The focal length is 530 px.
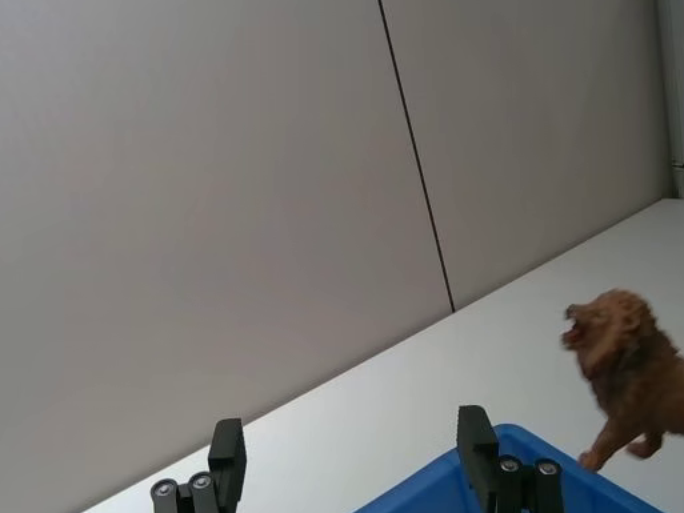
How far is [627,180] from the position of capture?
786 millimetres

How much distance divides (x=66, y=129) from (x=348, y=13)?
11.90 inches

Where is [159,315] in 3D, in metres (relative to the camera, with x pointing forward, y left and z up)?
(0.496, 0.175, -0.056)

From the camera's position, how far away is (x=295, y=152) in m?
0.54

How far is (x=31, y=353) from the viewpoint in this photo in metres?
0.45

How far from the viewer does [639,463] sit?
0.38 meters

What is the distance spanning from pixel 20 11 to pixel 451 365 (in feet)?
1.67

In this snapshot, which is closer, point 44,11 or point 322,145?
point 44,11

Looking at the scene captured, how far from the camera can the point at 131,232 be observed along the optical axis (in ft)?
1.55

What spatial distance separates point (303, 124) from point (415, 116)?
0.14 m

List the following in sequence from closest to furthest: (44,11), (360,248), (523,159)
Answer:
1. (44,11)
2. (360,248)
3. (523,159)

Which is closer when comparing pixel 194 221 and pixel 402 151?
pixel 194 221

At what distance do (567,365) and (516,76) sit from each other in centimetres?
36.2

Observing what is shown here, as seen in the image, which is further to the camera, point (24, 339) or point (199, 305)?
point (199, 305)

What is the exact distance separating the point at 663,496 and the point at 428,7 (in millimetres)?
509

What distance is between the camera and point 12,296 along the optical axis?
0.43 metres

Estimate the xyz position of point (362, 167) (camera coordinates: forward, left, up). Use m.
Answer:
(0.578, -0.022, 0.098)

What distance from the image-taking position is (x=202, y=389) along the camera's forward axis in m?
0.53

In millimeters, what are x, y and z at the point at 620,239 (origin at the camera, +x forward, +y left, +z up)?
(736, -384, 24)

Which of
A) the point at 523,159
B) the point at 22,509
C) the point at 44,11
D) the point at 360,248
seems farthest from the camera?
the point at 523,159

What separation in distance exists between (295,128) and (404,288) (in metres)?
0.23

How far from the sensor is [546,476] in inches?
5.71

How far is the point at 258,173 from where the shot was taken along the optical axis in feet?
1.72
